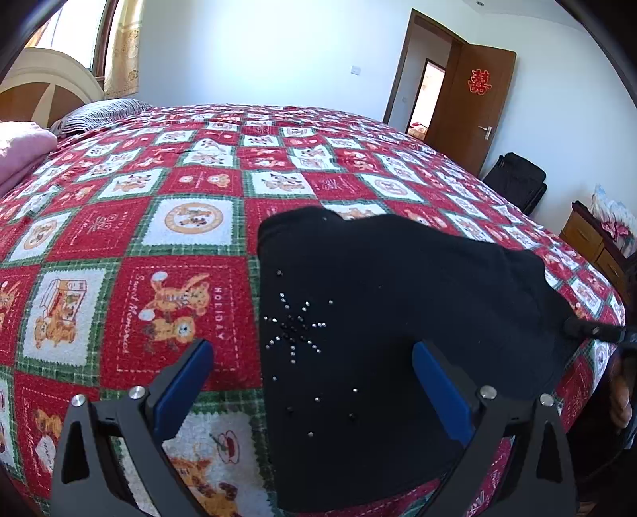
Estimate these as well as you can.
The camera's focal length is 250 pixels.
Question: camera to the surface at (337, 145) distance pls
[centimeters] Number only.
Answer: 49.2

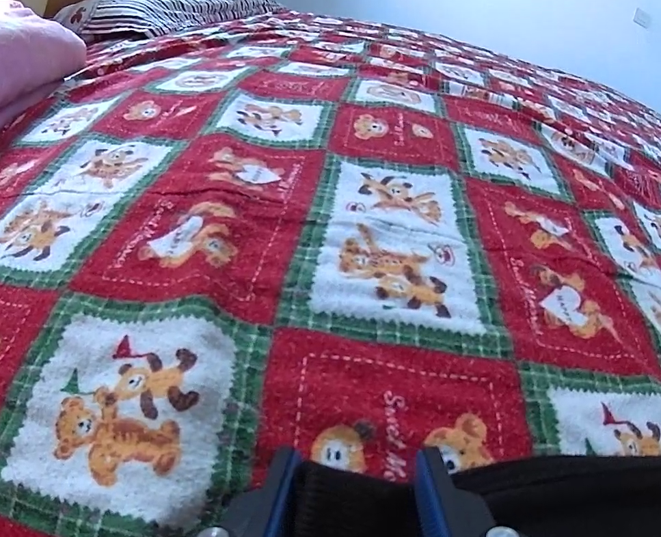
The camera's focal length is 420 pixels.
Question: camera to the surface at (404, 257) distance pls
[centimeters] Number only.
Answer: 19.5

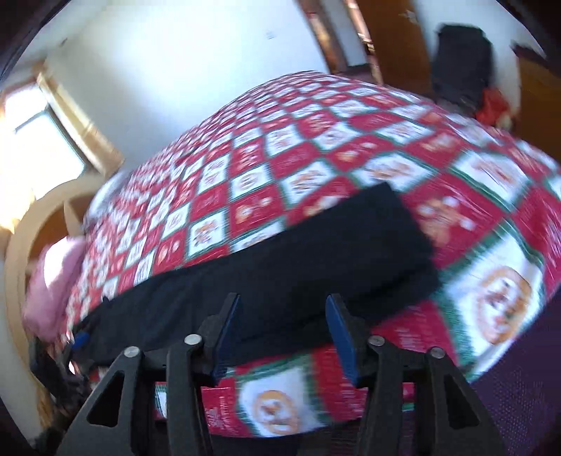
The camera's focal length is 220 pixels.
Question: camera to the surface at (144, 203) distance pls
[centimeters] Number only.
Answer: 67.7

